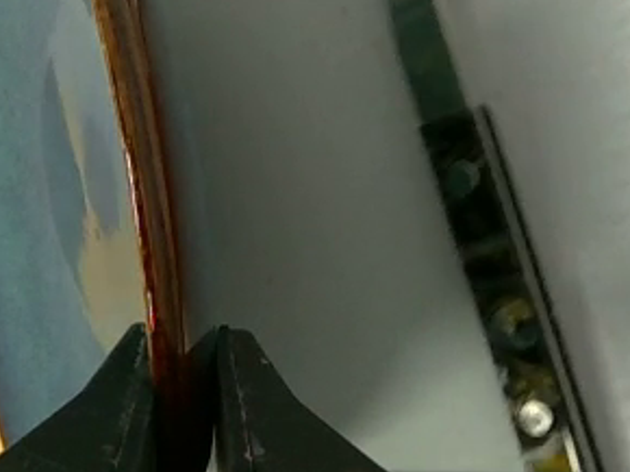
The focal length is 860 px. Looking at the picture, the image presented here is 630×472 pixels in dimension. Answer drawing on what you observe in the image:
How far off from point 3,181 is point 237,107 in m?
0.085

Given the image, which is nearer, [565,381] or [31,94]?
[565,381]

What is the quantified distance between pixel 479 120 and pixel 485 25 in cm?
1.8

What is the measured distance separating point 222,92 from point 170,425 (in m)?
0.113

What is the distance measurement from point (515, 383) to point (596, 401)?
0.014 metres

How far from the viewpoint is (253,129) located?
206mm

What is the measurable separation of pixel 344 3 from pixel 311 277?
62mm

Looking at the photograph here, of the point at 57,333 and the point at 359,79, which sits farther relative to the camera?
the point at 57,333

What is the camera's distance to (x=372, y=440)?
0.199 metres

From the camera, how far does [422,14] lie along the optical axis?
16.4 centimetres

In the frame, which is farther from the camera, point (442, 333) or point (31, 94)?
point (31, 94)

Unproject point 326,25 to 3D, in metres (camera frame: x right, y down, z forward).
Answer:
(0.002, -0.045, 0.186)

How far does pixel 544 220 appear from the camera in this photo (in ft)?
0.535

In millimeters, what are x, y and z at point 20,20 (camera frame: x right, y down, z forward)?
(-79, -58, 223)

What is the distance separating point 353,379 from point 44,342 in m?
0.098

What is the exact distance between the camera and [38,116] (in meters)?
0.229

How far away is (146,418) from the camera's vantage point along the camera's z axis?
103 mm

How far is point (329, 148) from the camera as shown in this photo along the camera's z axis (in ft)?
0.630

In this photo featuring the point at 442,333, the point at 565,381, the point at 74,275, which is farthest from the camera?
the point at 74,275

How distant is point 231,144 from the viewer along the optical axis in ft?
0.692

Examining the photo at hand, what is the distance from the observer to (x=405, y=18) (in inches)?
6.54

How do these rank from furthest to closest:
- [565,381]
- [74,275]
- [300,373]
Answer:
[74,275] > [300,373] > [565,381]

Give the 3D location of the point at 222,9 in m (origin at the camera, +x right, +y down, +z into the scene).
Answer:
(-0.022, -0.055, 0.205)
